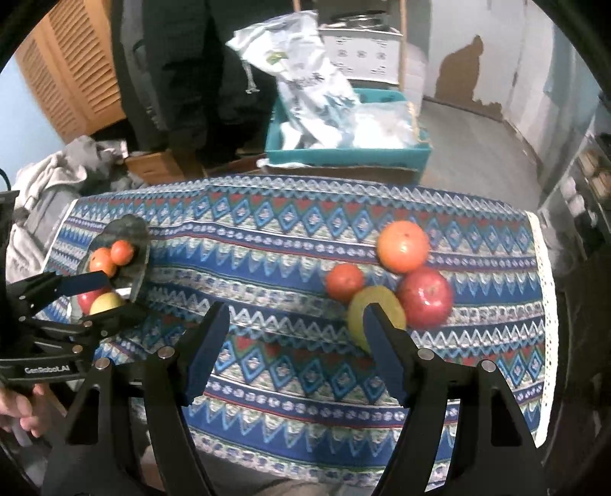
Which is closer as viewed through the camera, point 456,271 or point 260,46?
point 456,271

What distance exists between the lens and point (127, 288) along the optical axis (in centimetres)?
32.6

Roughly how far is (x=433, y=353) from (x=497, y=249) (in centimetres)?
32.2

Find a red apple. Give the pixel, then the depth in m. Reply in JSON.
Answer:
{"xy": [426, 297], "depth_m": 0.215}

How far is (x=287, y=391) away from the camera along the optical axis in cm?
22.9

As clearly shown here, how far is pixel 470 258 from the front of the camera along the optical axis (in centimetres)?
27.2

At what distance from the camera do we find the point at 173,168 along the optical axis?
815 mm

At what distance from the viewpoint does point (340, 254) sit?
12.17 inches

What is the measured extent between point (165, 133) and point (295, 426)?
0.759 meters

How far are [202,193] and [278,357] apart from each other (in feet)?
0.936

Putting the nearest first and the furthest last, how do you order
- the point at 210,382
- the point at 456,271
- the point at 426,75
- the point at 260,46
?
the point at 210,382
the point at 456,271
the point at 260,46
the point at 426,75

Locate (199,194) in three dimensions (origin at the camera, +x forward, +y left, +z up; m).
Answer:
(0.380, 0.167, 0.092)

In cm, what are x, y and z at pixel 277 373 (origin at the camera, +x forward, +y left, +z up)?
(24.3, 2.1, -14.5)

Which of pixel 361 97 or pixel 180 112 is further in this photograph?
pixel 361 97

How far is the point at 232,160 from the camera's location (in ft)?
2.690

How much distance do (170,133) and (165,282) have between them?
0.427 metres

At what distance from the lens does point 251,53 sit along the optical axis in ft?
1.134

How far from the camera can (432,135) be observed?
3.134 feet

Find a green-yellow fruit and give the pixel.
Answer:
[384, 299]
